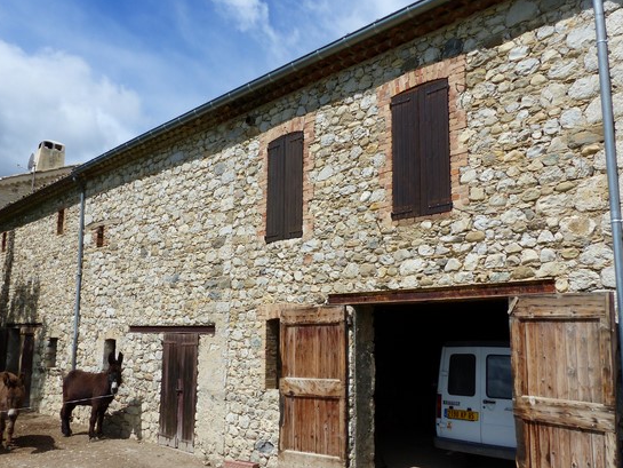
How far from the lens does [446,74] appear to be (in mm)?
6597

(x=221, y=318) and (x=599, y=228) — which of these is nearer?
(x=599, y=228)

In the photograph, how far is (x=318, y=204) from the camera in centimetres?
767

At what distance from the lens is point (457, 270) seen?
6.14 m

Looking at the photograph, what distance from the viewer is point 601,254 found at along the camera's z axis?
5209 millimetres

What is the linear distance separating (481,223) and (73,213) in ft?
34.9

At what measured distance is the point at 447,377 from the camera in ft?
27.1

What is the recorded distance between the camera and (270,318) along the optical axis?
8005mm

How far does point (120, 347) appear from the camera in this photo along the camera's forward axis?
1083cm

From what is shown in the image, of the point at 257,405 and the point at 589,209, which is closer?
the point at 589,209

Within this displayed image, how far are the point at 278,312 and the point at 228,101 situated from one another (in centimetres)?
363

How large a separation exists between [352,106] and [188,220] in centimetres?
388

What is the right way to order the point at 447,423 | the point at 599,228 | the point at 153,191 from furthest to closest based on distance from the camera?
the point at 153,191, the point at 447,423, the point at 599,228

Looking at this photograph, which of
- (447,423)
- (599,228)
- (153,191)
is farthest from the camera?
(153,191)

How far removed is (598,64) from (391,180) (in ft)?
8.13

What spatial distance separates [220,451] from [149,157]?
5.89 m

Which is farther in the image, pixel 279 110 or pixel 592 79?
pixel 279 110

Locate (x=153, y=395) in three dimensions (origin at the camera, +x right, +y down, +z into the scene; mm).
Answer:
(-2905, 2965, 9910)

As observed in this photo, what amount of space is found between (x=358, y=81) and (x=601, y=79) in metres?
3.10

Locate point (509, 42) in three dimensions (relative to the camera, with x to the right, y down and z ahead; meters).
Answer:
(2.16, -2.09, 6.17)

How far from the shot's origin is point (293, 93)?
8419 millimetres

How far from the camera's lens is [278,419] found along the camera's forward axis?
772 centimetres

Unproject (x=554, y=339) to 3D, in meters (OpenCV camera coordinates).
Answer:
(2.31, 1.00, 5.28)
